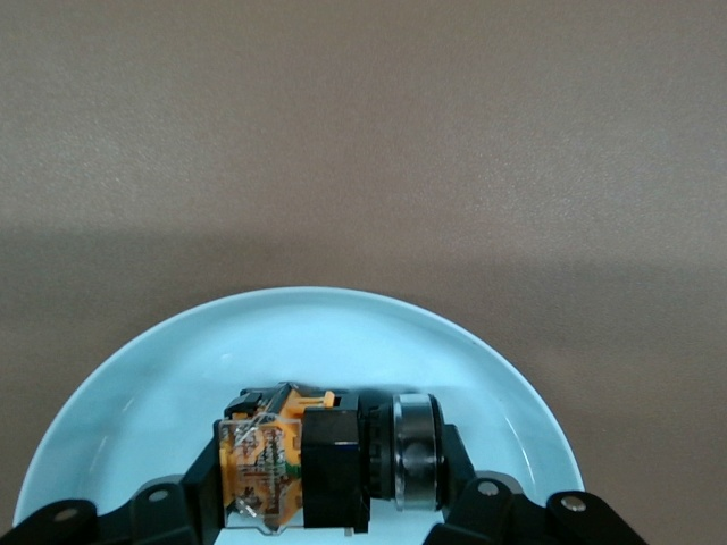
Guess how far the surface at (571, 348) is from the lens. 0.157 m
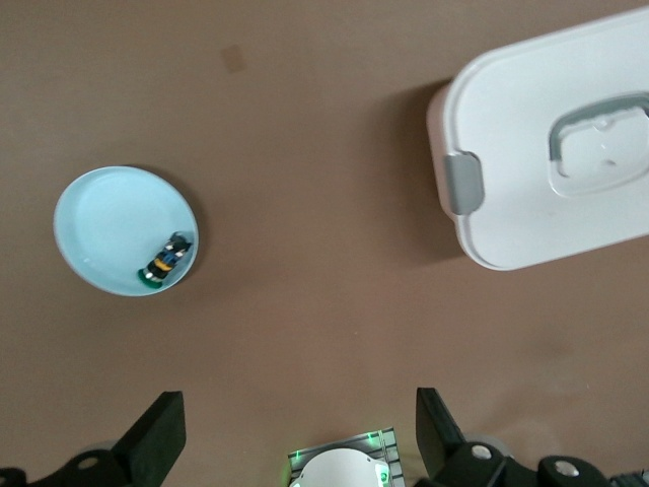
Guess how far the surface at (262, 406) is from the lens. 0.667 m
